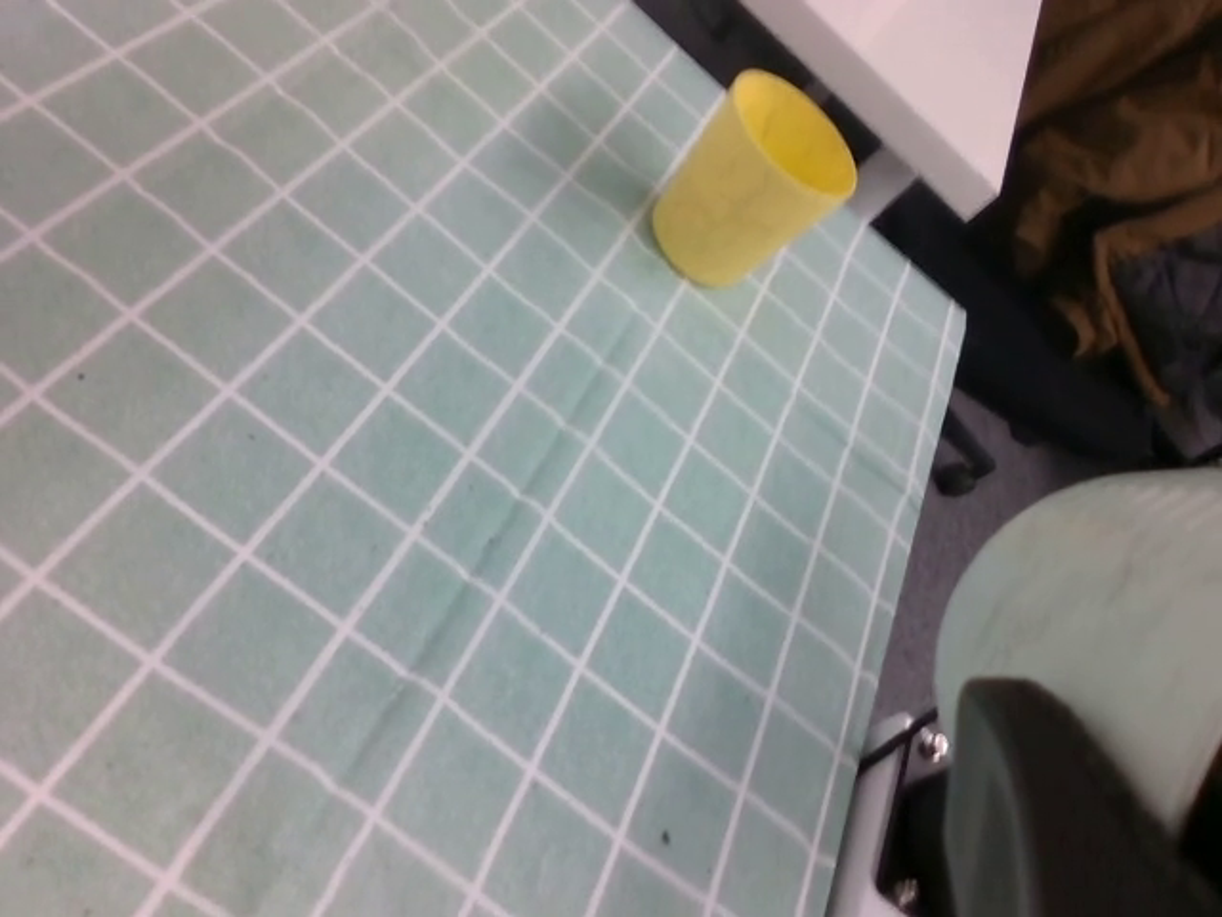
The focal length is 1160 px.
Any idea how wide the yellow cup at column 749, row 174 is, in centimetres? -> roughly 7.0 centimetres
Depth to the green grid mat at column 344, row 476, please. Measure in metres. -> roughly 0.405 metres
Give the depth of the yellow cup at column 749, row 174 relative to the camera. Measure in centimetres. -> roughly 53.3 centimetres
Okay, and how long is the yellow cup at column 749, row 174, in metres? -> roughly 0.105 metres
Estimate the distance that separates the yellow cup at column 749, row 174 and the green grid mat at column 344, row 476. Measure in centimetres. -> roughly 24.3 centimetres
